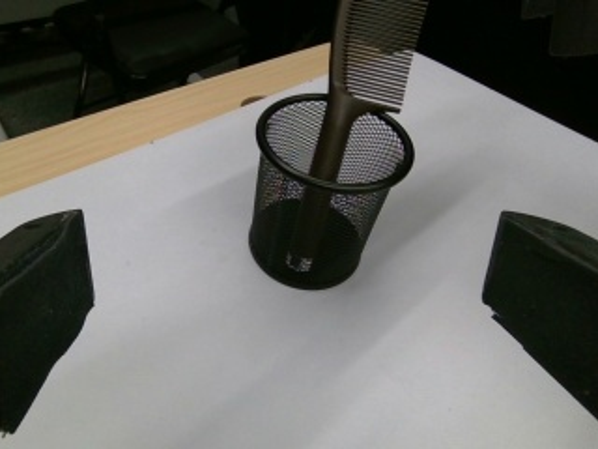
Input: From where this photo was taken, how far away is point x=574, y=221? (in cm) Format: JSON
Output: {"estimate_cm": 37.3}
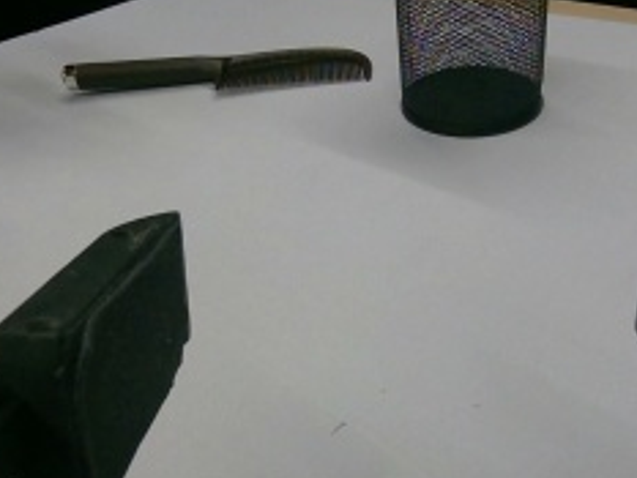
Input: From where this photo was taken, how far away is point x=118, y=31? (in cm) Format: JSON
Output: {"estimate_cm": 54.4}
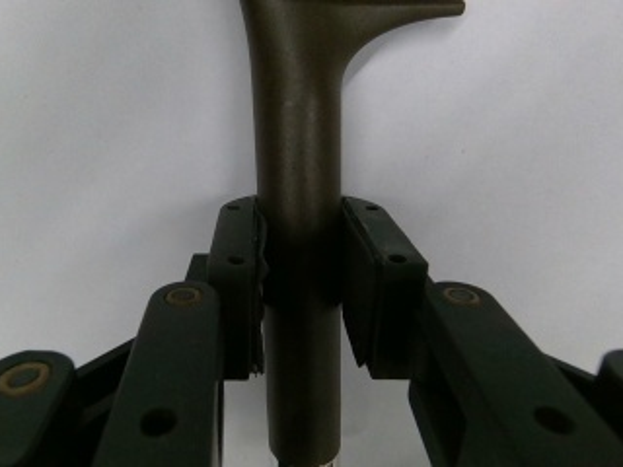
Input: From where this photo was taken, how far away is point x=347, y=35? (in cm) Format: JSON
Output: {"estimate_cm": 7.8}
